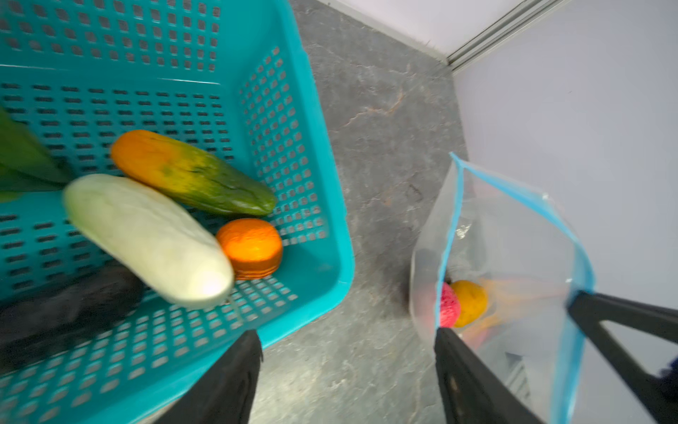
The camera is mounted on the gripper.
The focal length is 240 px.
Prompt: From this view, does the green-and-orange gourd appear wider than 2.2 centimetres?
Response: Yes.

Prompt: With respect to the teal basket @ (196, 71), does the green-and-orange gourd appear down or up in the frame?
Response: Down.

